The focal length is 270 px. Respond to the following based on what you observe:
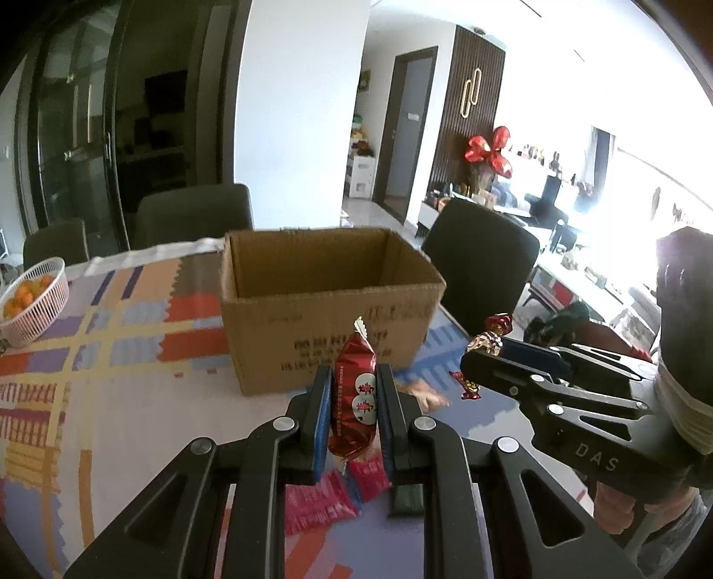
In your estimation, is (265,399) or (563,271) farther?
(563,271)

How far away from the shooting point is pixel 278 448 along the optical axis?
0.07 meters

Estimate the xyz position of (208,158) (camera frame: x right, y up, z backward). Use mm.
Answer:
(-786, 788, -1192)

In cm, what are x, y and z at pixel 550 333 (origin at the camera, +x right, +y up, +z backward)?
(45.8, -7.2, -51.5)

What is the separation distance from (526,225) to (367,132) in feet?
8.17

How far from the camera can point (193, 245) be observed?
590mm

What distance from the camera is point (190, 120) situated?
1.09 metres

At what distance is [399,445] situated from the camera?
7.5cm

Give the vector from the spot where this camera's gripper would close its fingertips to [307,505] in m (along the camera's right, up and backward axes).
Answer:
(-0.043, -0.155, -0.072)

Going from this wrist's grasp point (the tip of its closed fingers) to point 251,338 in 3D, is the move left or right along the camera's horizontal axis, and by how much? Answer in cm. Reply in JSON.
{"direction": "left", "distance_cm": 9.6}

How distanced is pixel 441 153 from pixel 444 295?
201.1 centimetres

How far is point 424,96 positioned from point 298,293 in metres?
3.27

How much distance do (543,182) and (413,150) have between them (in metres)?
1.84

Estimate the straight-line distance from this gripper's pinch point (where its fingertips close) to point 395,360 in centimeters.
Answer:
22.3

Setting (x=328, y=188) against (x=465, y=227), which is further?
(x=328, y=188)

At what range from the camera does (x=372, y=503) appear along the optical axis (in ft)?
0.73

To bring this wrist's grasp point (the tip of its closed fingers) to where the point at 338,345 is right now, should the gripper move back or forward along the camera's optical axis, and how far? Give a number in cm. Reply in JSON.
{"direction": "forward", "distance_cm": 15.9}

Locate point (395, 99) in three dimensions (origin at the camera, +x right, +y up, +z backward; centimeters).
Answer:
(53.6, 260.1, -276.1)

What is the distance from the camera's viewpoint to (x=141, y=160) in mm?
2149

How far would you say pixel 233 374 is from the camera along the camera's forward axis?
0.33m

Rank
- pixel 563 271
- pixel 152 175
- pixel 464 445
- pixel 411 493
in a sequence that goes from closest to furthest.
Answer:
pixel 464 445
pixel 411 493
pixel 563 271
pixel 152 175

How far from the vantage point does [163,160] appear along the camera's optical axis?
7.475 feet

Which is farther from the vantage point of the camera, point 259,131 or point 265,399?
point 259,131

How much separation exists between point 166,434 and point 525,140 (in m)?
3.61

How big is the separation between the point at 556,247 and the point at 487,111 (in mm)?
2248

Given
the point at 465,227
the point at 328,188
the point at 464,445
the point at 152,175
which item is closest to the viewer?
the point at 464,445

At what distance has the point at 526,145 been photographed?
2304 millimetres
